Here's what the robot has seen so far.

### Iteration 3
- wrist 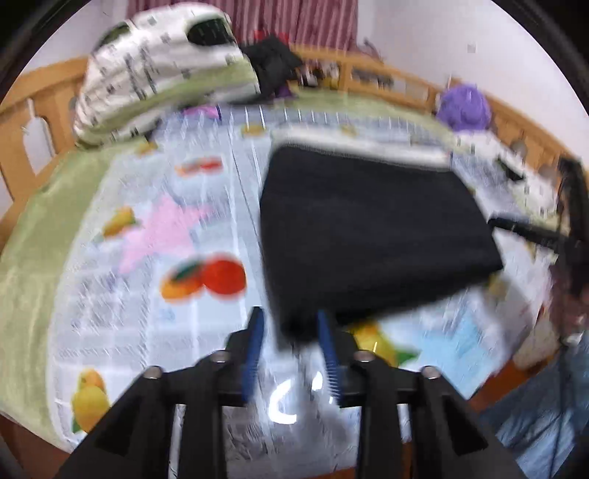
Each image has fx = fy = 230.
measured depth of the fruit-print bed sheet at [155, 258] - 20.9 cm.

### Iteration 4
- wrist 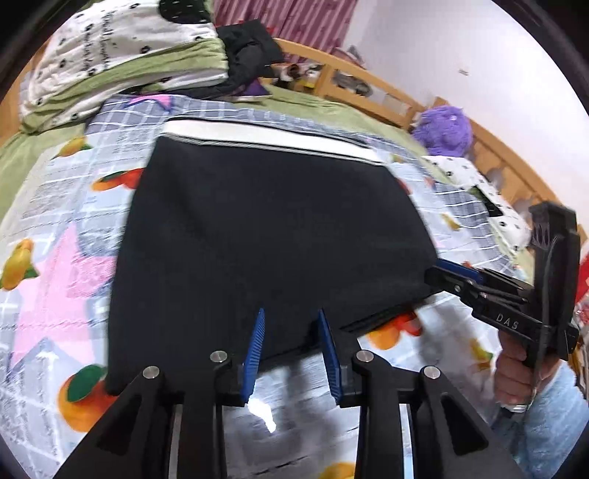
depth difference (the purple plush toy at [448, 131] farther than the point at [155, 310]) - 78.5 cm.
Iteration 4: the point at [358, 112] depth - 92.9 cm.
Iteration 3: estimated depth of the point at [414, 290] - 17.6 cm.
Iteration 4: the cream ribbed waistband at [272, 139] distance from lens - 25.0 cm.
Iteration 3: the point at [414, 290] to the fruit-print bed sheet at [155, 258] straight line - 25.5 cm.
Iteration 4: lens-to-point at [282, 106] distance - 61.7 cm.
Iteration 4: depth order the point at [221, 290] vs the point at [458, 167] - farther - The point at [458, 167].
